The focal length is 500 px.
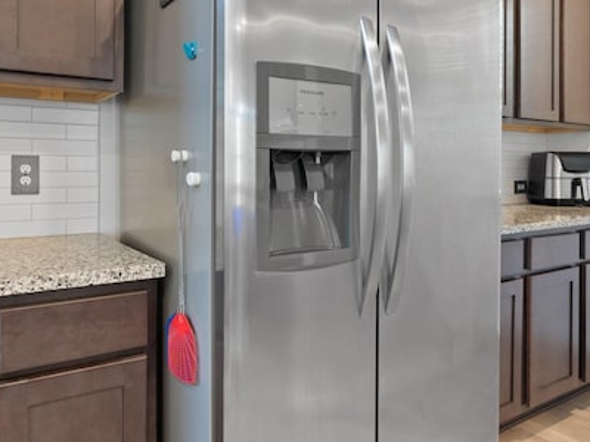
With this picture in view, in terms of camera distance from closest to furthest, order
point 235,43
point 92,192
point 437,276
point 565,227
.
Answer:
1. point 235,43
2. point 437,276
3. point 92,192
4. point 565,227

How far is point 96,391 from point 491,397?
3.95ft

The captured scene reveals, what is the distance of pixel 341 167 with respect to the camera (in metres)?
1.24

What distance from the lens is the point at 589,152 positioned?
328 cm

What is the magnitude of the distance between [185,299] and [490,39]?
120 centimetres

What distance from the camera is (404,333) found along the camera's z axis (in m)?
1.40

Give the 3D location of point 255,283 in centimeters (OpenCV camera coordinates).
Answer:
(-9, 13, 110)

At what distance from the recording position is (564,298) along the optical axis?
8.24 ft

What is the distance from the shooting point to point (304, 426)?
1.22 metres

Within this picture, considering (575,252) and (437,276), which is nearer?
(437,276)

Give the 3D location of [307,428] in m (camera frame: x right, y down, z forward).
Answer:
(0.02, 0.48, 1.22)

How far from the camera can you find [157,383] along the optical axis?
1351 millimetres

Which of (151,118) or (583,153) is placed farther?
(583,153)

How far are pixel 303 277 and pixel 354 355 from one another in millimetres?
267

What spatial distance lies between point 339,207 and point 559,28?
252 centimetres

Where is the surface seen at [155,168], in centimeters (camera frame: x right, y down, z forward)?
(-40, -15, 140)

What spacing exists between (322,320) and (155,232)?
0.54 metres

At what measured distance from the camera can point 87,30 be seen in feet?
4.63

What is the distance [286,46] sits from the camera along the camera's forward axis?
1.09 m

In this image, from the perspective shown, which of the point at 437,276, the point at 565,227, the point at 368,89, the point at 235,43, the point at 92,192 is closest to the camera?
the point at 235,43

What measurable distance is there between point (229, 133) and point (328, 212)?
347 mm

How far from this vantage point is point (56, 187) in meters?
1.71

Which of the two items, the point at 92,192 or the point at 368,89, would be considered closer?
the point at 368,89
